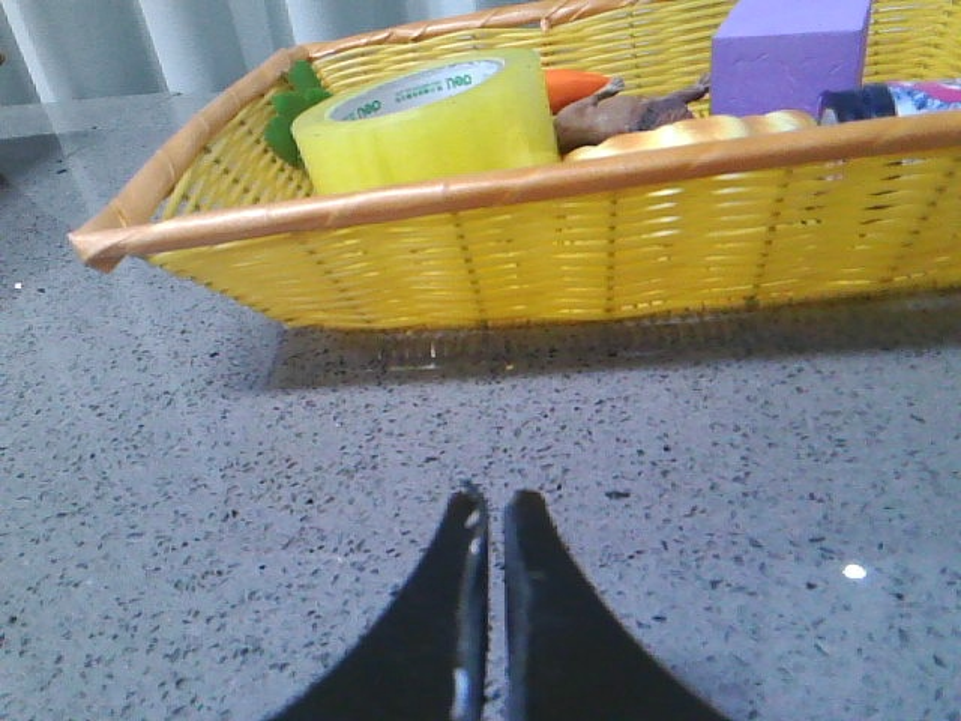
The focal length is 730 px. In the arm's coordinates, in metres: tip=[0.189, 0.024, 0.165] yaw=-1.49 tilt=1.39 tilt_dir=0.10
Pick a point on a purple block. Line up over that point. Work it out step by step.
Purple block: at (789, 51)
Going straight down, the gripper lands: below the picture
Offset right in the picture: about 0.139 m
Offset up in the picture: about 0.255 m
Picture right, in the arm's axes = (cos(yaw), sin(yaw)) = (cos(-1.49), sin(-1.49)) = (0.081, -0.997)
Picture up, in the arm's axes = (-sin(yaw), cos(yaw)) = (0.997, 0.081)
Move = offset right * picture right + offset up * picture up = 0.139 * (0.081, -0.997) + 0.255 * (0.997, 0.081) = (0.265, -0.118) m
Target = tip + move = (0.189, 0.024) + (0.265, -0.118) = (0.454, -0.094) m
Length of the move = sqrt(0.265^2 + (-0.118)^2) = 0.290 m
Already lined up (within 0.02 m)? 0.290 >= 0.02, so no
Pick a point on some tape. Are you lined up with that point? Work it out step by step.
Tape: at (428, 122)
Going straight down, the gripper lands: below the picture
Offset right in the picture: about -0.016 m
Offset up in the picture: about 0.201 m
Picture right, in the arm's axes = (cos(yaw), sin(yaw)) = (cos(-1.49), sin(-1.49)) = (0.081, -0.997)
Picture up, in the arm's axes = (-sin(yaw), cos(yaw)) = (0.997, 0.081)
Move = offset right * picture right + offset up * picture up = -0.016 * (0.081, -0.997) + 0.201 * (0.997, 0.081) = (0.199, 0.032) m
Target = tip + move = (0.189, 0.024) + (0.199, 0.032) = (0.388, 0.056) m
Length of the move = sqrt(0.199^2 + 0.032^2) = 0.202 m
Lined up (within 0.02 m)? 0.202 >= 0.02, so no
